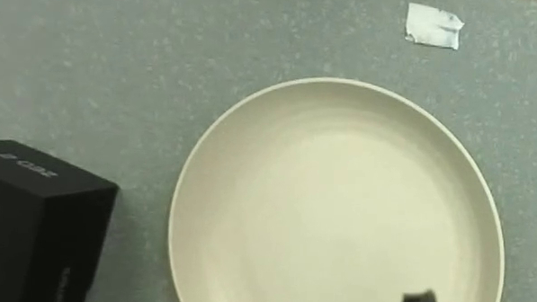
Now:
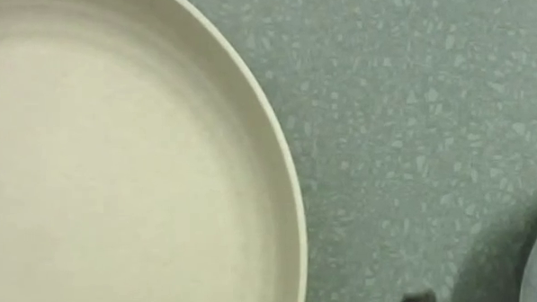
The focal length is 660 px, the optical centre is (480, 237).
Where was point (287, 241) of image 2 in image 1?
[489, 258]
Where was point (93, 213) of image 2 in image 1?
[376, 232]
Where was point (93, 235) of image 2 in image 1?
[376, 245]
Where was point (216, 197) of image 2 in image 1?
[446, 227]
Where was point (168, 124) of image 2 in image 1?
[421, 184]
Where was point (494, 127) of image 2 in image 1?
out of view
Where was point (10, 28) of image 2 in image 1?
[334, 125]
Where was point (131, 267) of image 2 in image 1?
[396, 264]
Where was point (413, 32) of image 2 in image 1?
out of view
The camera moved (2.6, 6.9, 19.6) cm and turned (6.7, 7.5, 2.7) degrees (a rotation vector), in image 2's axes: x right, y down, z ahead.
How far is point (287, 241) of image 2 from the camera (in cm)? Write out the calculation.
Same point in image 1: (489, 258)
Lens distortion: small
With the camera's turn undone = (489, 258) rotated by (-6.7, -7.5, -2.7) degrees = (405, 338)
Disparity in x = 405 - 287 = 118 px
Pixels from centre = 405 - 480 = -75 px
Depth = (focal length × move right - pixels from centre × move ahead) / disparity = (660 × 2.6 - (-75) × 19.6) / 118 = (1716 - (-1470)) / 118 = 3186 / 118 = 27.0 cm
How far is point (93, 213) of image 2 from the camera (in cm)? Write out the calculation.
Same point in image 1: (376, 232)
Lens distortion: small
With the camera's turn undone = (376, 232) rotated by (-6.7, -7.5, -2.7) degrees = (286, 318)
Disparity in x = 286 - 93 = 193 px
Pixels from centre = 286 - 480 = -194 px
Depth = (focal length × move right - pixels from centre × move ahead) / disparity = (660 × 2.6 - (-194) × 19.6) / 193 = (1716 - (-3802.4)) / 193 = 5518.4 / 193 = 28.6 cm
